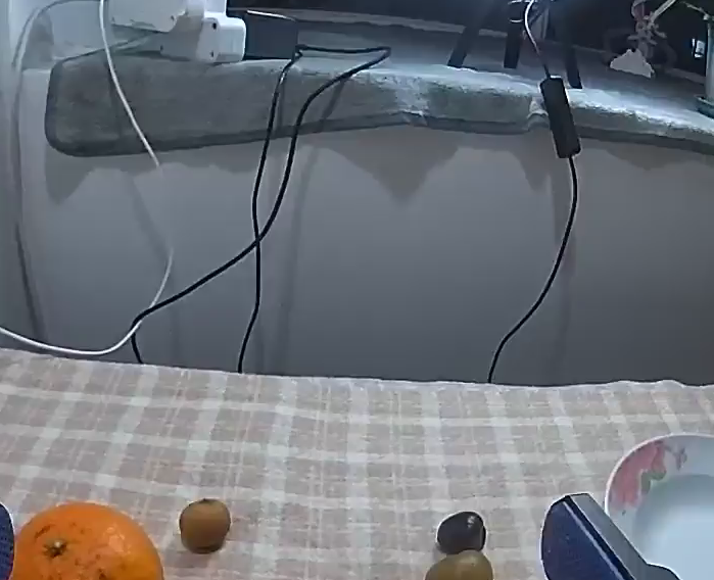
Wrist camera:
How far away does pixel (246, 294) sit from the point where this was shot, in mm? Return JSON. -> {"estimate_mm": 585}
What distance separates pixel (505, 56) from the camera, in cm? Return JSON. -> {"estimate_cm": 55.2}
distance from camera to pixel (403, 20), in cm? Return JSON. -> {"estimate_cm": 120.1}
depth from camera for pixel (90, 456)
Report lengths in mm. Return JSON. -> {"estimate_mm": 340}
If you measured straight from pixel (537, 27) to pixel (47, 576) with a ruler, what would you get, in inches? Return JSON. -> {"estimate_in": 21.6}
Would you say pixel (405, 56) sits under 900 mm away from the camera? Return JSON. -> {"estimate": true}
